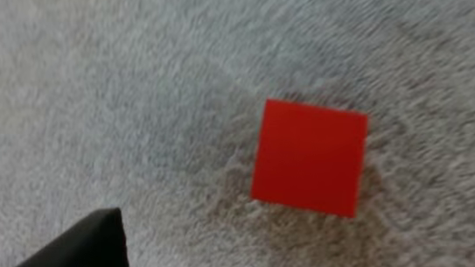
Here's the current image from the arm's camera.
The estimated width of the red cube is 3.8 centimeters.
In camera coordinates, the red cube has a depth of 19.4 centimeters.
